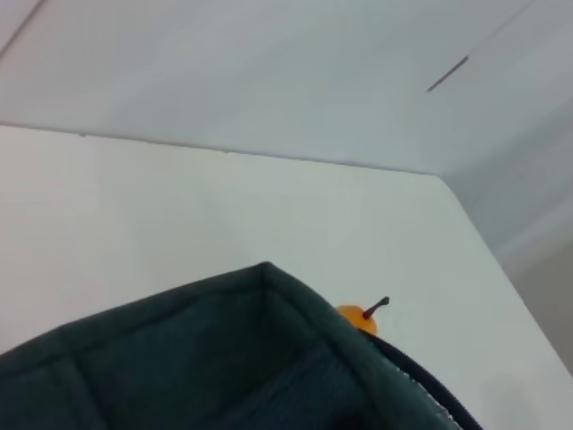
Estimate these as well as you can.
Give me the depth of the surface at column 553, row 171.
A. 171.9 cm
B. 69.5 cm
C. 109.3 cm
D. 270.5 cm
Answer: C
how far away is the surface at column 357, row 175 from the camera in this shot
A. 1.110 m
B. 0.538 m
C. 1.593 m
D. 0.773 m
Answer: D
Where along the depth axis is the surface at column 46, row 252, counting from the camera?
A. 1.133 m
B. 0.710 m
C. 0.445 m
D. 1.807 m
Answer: C
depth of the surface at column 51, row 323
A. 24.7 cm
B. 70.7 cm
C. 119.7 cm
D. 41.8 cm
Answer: D
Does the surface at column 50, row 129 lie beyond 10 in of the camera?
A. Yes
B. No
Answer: A
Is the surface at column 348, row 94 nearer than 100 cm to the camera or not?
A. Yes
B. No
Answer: A
